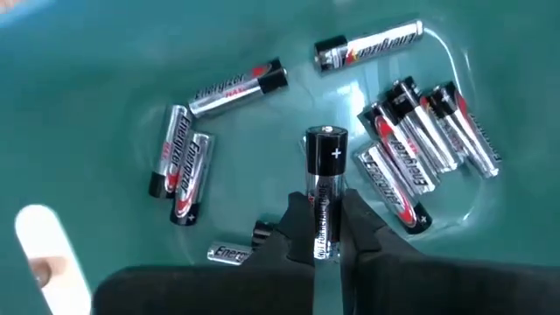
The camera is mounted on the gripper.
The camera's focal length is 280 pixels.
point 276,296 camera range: 1.4 inches
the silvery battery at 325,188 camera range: 3.8 inches
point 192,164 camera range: 5.6 inches
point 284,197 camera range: 6.0 inches
